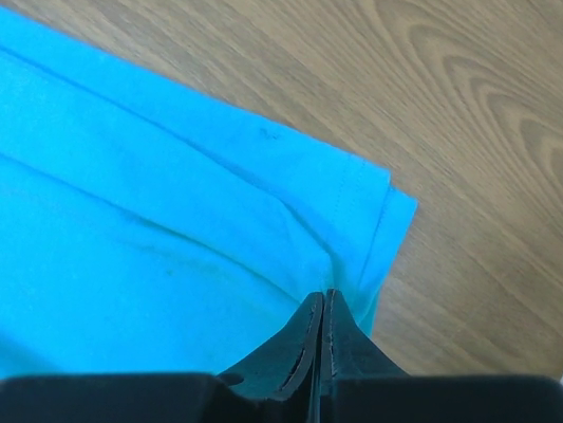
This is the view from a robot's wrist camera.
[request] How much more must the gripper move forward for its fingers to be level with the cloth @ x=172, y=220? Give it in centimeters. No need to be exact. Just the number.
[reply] 4
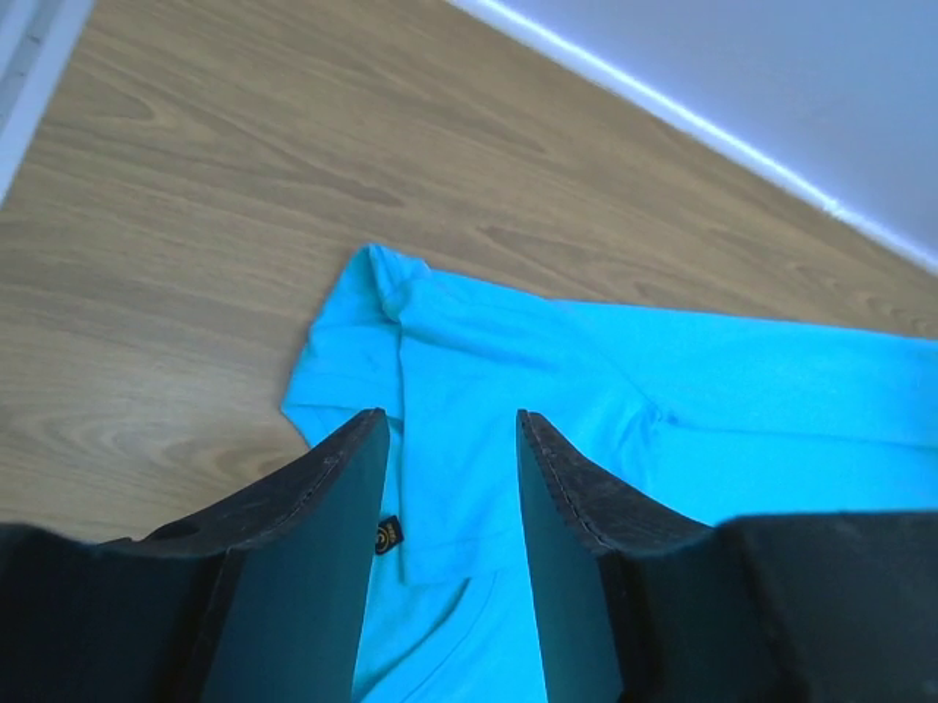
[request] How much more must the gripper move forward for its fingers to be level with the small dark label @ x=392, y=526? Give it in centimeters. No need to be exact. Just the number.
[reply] 4
